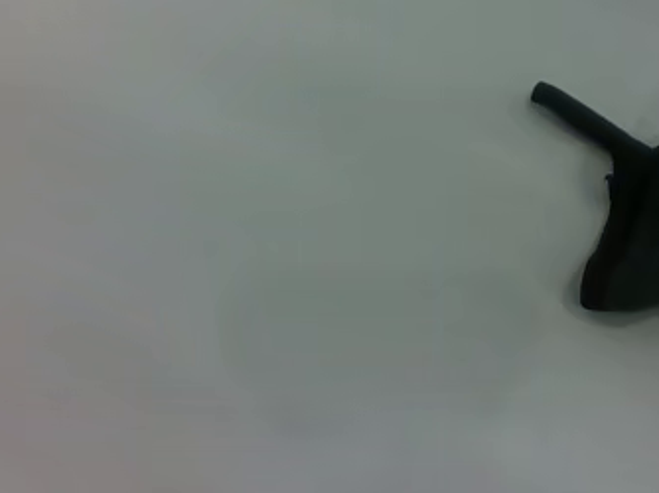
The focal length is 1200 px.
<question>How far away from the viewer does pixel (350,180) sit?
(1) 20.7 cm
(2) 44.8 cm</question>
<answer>2</answer>
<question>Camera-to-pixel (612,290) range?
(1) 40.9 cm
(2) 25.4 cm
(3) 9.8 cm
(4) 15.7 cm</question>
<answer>1</answer>
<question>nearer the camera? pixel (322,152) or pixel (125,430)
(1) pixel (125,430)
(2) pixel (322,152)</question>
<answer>1</answer>
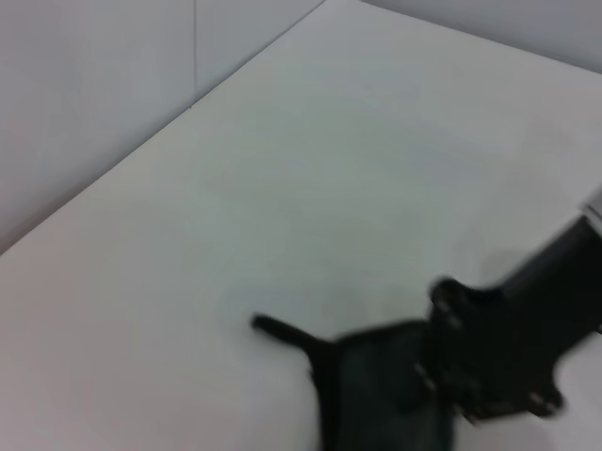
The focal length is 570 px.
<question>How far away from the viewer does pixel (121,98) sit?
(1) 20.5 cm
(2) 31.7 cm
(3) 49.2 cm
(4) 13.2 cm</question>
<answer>3</answer>
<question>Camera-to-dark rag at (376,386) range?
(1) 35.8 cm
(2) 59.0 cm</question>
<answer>1</answer>
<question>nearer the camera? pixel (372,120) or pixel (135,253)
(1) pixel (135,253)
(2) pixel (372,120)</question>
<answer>1</answer>
